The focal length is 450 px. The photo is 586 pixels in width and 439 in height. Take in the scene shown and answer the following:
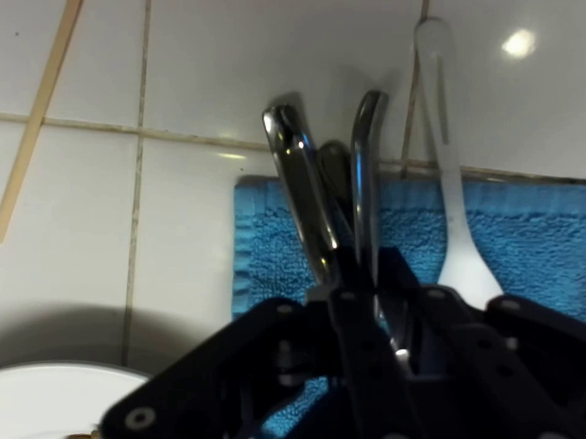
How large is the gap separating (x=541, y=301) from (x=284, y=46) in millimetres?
153

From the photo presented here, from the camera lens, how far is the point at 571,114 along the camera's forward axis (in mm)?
184

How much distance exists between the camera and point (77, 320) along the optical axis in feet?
0.641

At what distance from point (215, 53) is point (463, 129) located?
0.347ft

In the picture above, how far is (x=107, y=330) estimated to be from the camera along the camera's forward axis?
196mm

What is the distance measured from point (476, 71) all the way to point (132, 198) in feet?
0.496

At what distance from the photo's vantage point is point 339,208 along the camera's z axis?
0.181 m

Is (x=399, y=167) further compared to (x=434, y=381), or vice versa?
(x=399, y=167)

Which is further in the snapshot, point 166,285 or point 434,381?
point 166,285

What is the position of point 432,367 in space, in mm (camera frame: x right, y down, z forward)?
(35, 37, 113)

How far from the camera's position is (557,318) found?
0.379 ft

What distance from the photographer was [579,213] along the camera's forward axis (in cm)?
18.8

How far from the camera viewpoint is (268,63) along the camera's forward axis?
0.598 feet

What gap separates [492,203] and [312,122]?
0.083m

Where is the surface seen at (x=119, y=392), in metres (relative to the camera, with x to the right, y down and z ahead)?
(-0.068, 0.068, 0.175)

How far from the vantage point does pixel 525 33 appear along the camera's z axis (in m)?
0.180

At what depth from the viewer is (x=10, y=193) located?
0.189 meters

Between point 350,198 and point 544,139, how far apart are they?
3.29 inches

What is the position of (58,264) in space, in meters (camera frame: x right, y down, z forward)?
(-0.101, 0.019, 0.192)

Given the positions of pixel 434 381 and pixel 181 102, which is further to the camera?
pixel 181 102

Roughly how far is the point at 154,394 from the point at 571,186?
0.592ft
